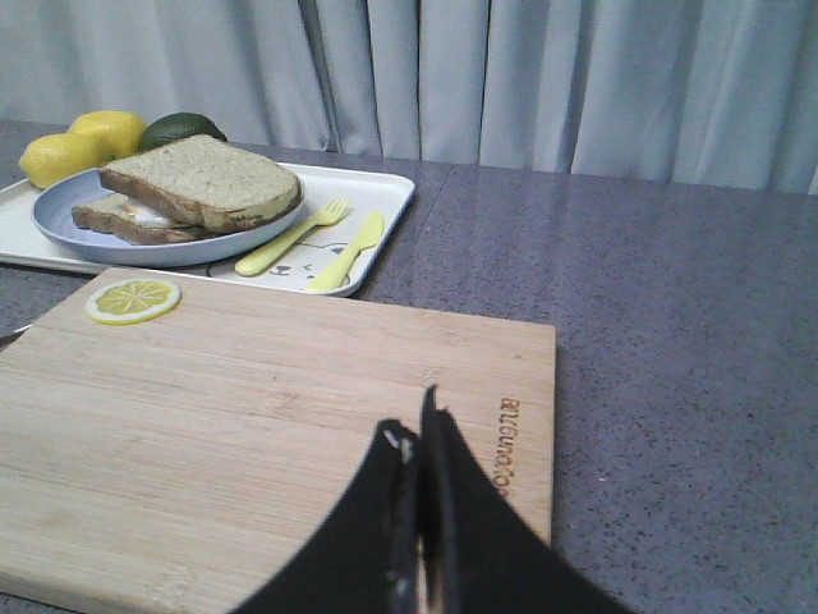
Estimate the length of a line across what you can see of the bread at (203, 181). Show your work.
Real size ≈ 14.3 cm
Endpoints: (133, 156), (286, 212)
Apparent size = √((286 - 133)² + (212 - 156)²) = 163 px
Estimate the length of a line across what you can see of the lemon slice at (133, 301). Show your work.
Real size ≈ 5.9 cm
Endpoints: (87, 301), (178, 301)
Apparent size = 178 - 87 = 91 px
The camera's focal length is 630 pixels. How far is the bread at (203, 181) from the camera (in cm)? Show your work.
Depth = focal length × real size / apparent size = 630 × 14.3 / 163 = 55.3 cm
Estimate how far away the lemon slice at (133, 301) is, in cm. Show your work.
Depth = focal length × real size / apparent size = 630 × 5.9 / 91 = 40.8 cm
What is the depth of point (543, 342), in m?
0.40
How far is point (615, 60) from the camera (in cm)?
64.1
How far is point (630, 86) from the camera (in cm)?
65.8
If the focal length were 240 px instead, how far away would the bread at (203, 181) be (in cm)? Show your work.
Depth = focal length × real size / apparent size = 240 × 14.3 / 163 = 21.1 cm
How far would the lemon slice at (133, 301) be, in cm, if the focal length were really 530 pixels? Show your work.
Depth = focal length × real size / apparent size = 530 × 5.9 / 91 = 34.4 cm
